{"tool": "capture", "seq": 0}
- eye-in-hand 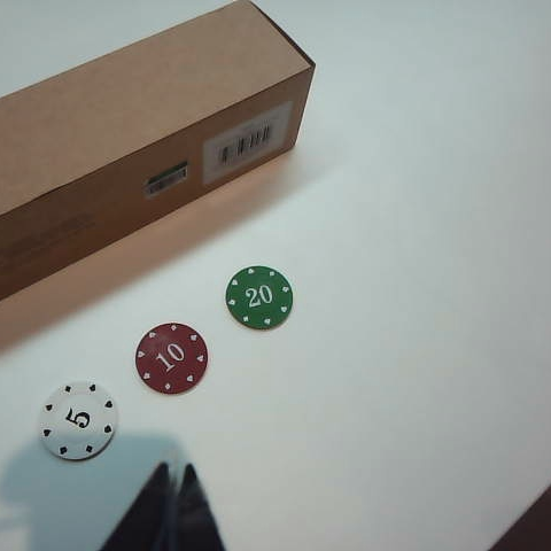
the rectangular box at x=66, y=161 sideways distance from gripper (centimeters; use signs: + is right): -6.9
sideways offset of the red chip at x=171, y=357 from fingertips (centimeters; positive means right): -2.1
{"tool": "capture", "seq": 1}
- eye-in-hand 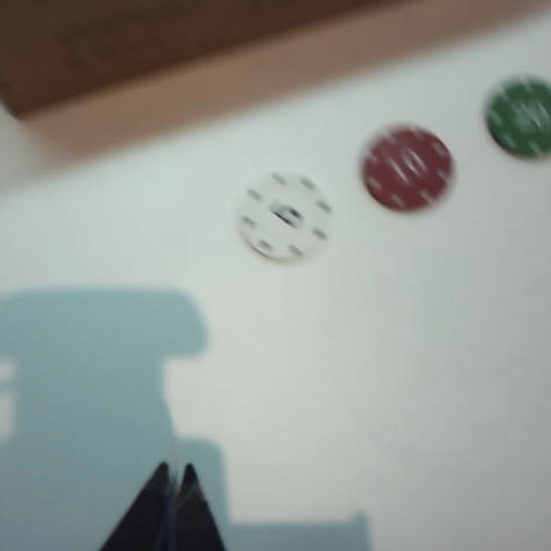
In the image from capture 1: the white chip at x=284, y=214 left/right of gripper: right
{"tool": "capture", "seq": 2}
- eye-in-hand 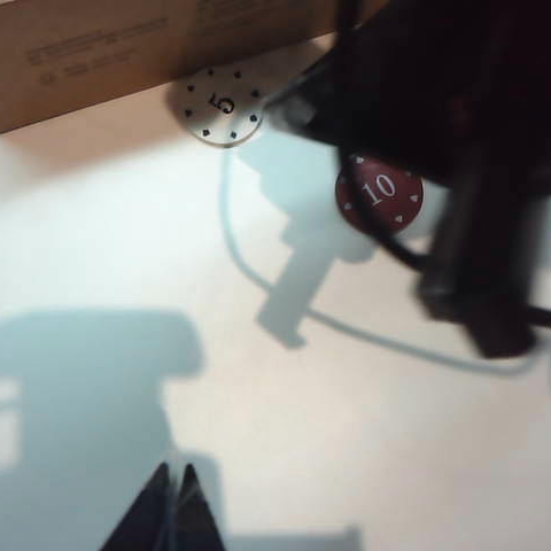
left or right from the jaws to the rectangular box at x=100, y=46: left
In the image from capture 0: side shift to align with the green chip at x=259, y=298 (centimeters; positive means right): 2.8
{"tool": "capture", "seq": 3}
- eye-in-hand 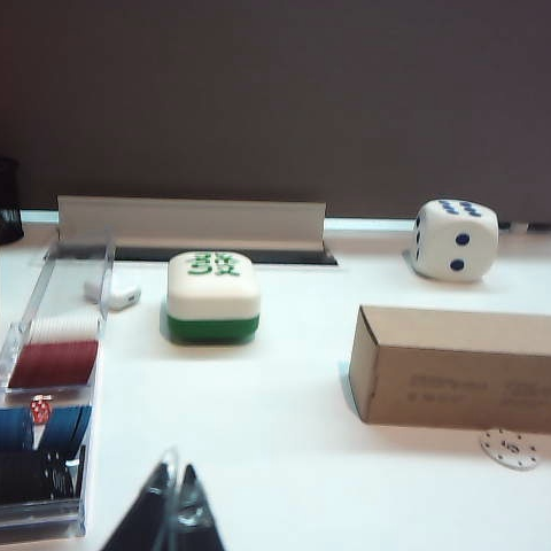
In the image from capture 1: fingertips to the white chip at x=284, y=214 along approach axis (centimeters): 14.0
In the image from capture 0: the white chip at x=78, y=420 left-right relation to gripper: left
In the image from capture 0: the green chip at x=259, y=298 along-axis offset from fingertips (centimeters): 19.2
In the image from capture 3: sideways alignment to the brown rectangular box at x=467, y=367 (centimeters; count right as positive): 17.9
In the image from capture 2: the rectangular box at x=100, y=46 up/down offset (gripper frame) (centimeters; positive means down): -5.8
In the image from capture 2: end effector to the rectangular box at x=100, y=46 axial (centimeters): 16.2
